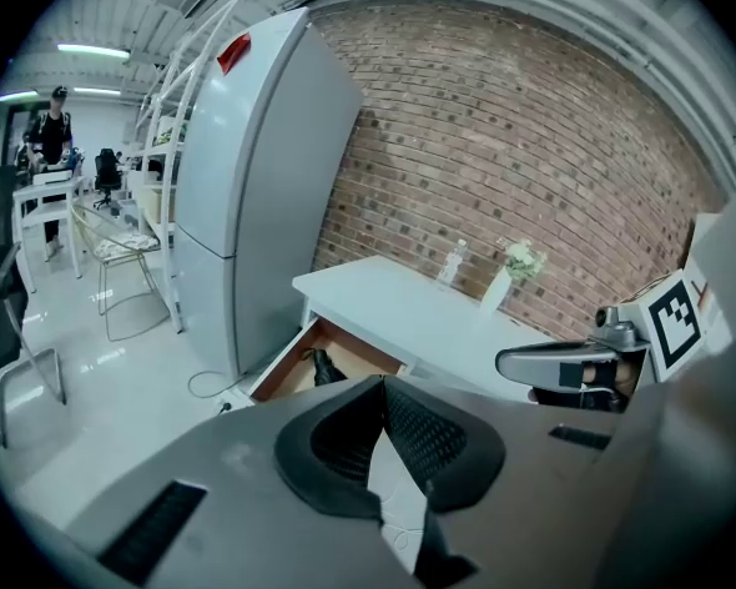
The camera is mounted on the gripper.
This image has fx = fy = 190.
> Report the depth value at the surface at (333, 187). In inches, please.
36.0 in
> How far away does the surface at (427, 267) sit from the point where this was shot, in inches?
34.1 in
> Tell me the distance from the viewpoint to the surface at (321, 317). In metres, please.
0.543 m
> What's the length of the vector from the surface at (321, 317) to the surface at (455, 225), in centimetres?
68.4 cm
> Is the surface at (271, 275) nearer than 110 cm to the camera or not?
yes
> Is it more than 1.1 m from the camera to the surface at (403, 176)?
no
